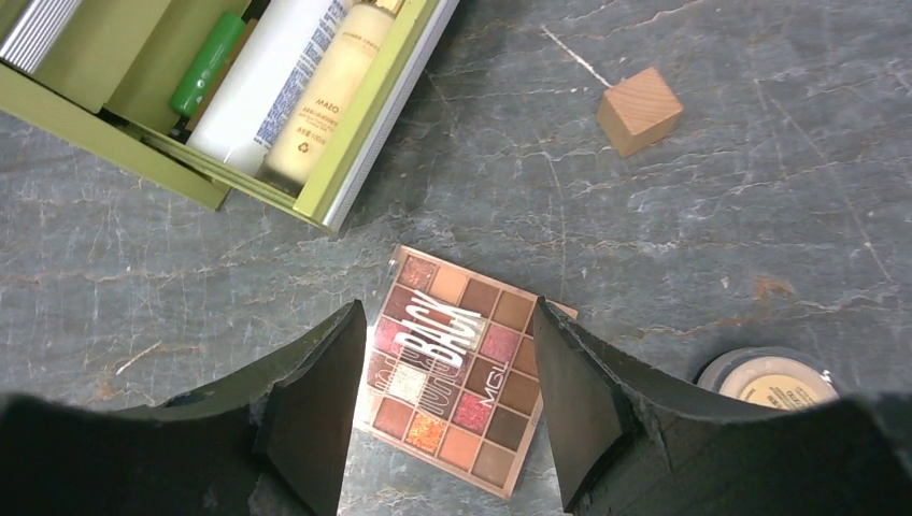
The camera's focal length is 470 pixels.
In terms of the image's left and right, which way does the square pink-brown eyeshadow palette go to reach the beige bottle?
Left

Should the gripper move to the right or to the left in order to line up with the small wooden cube at column 641, row 108?
Right

For a robot that picked up the drawer at column 153, row 77, which way would it carry it to reach the small wooden cube at column 641, row 108, left or right in the frame?
Right

In this photo, which way must the drawer at column 153, row 77 travel vertically to reach the square pink-brown eyeshadow palette: up or down?
Down

